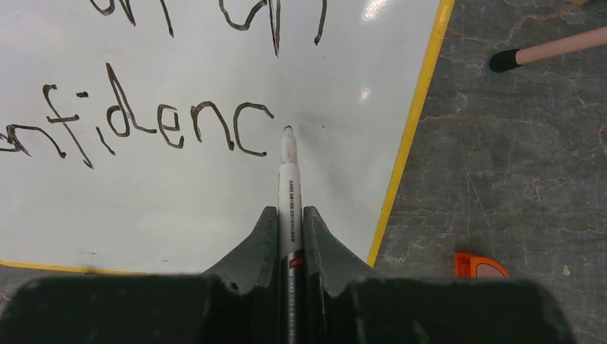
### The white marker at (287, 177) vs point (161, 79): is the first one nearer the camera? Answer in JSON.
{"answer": true}

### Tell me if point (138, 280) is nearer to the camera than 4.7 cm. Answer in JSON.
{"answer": true}

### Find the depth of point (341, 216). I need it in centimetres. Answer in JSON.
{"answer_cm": 24.2}

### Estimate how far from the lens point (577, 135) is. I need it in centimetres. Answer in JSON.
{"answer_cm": 35.3}

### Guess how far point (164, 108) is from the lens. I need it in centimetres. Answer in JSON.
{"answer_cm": 19.0}

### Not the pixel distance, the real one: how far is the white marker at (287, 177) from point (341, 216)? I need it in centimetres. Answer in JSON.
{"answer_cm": 10.2}

